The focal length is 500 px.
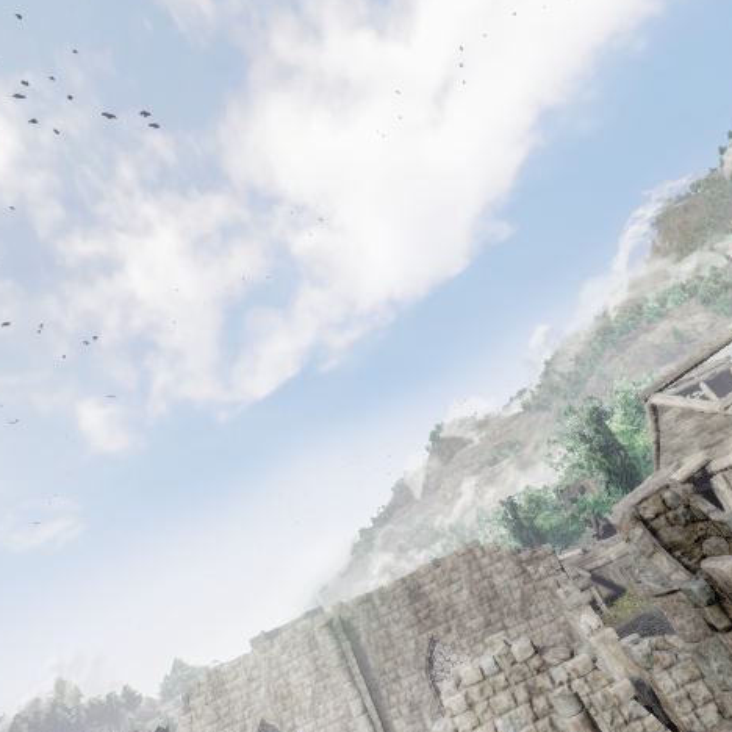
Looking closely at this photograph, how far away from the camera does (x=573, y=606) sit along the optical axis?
17.9m

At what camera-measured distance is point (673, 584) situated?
25.0ft

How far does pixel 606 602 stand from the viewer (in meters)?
30.7

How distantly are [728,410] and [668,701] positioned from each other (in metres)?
8.94

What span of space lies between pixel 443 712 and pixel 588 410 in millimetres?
19566

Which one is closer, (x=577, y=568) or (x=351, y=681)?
(x=351, y=681)

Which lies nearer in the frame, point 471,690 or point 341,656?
point 471,690

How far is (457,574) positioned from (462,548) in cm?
116

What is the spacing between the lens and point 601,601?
30.7 meters

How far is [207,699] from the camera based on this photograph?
2107 centimetres

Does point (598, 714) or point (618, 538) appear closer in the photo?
point (598, 714)

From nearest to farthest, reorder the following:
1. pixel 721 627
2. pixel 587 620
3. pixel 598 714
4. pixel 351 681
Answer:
pixel 721 627 < pixel 598 714 < pixel 587 620 < pixel 351 681

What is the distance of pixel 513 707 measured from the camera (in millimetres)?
11672

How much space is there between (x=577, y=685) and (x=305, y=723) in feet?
45.5

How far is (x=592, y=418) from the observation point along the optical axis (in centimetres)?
3143

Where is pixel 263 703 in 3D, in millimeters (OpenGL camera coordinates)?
(-4578, -15009, -20708)

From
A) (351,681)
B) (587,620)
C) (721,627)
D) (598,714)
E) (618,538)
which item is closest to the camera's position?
(721,627)

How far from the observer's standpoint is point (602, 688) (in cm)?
1164

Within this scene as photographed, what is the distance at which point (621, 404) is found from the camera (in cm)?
3121

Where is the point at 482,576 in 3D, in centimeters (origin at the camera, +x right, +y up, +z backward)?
(500, -929, -2159)

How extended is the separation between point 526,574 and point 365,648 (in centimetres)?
770

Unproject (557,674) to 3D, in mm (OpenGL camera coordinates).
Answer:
(4567, -7497, -11859)

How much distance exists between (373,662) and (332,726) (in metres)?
3.11
